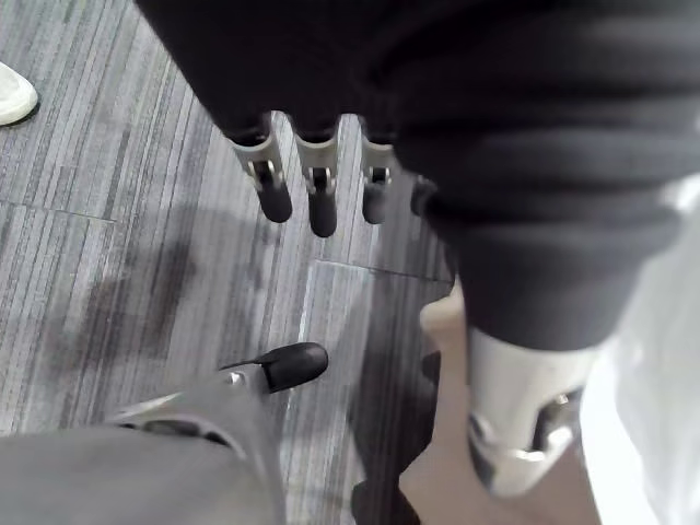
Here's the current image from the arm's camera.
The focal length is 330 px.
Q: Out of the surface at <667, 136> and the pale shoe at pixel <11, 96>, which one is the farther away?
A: pale shoe at pixel <11, 96>
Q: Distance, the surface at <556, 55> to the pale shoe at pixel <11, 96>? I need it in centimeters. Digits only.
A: 78.7
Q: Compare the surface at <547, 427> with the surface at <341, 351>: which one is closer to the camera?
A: surface at <547, 427>
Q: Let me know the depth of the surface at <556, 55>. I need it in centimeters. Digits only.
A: 4.7
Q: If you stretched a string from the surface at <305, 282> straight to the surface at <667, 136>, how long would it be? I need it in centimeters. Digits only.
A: 57.8
